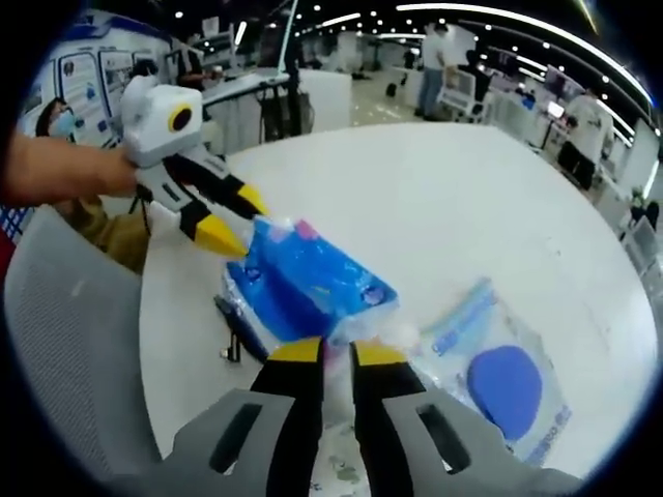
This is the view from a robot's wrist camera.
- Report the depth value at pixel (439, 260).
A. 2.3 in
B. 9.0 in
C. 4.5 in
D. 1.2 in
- B
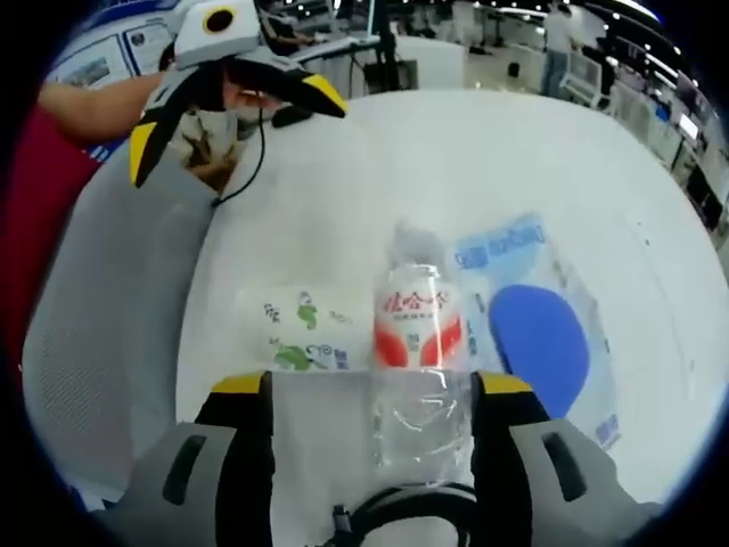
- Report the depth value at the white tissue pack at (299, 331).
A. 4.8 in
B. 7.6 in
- A
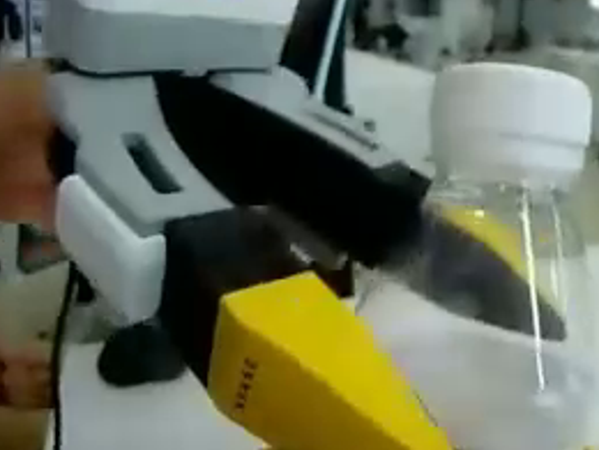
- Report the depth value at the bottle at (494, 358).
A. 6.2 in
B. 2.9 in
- B
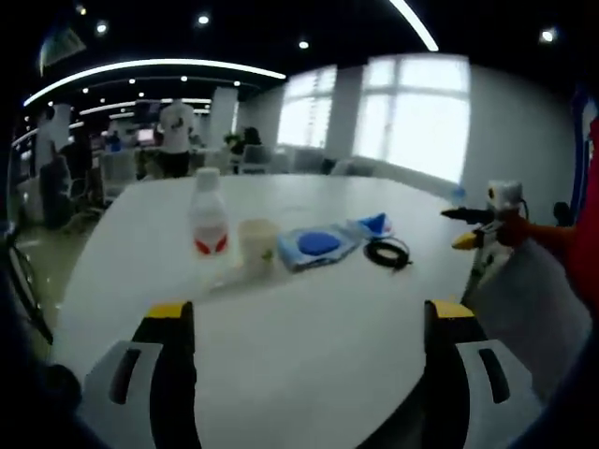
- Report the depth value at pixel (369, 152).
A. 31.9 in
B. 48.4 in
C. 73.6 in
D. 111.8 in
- D
